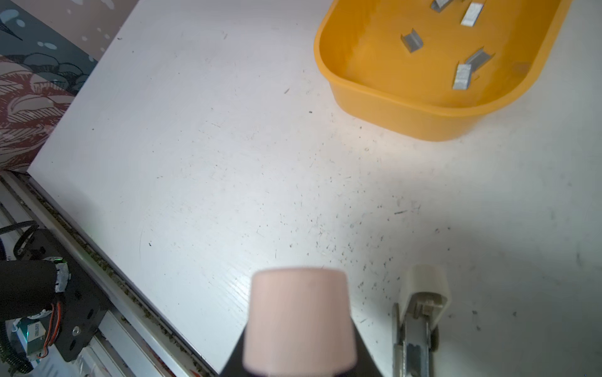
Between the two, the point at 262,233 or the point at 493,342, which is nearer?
the point at 493,342

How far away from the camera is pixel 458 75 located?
0.681 feet

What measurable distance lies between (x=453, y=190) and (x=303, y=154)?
14.7 centimetres

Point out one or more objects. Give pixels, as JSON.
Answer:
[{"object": "pink-and-white stapler", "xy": [299, 313]}]

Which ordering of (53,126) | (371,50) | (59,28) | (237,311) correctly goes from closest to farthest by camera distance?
(237,311)
(371,50)
(59,28)
(53,126)

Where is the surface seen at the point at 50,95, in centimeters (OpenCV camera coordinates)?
(-51.4, -17.2, 43.3)

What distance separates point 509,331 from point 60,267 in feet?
1.584

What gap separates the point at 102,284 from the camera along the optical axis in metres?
0.267

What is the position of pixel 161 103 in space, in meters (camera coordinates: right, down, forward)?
(-0.219, -0.121, 0.333)

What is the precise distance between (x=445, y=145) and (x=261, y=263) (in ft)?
0.688

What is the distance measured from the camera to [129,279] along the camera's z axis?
26.3 cm

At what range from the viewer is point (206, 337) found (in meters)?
0.216

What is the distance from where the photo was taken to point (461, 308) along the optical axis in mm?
165

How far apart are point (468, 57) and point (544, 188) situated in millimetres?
131

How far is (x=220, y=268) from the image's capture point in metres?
0.232

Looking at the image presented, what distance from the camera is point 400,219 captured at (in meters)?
0.193

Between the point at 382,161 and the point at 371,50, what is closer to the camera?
the point at 382,161

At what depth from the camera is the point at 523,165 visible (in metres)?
0.178
